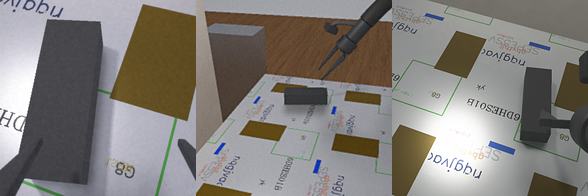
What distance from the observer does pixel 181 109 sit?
257 mm

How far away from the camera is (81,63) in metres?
0.238

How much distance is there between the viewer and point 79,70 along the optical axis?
0.235m

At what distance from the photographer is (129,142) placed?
9.82 inches

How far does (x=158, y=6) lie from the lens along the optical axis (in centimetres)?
30.9

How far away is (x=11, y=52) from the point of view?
302mm

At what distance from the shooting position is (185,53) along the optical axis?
0.923 ft
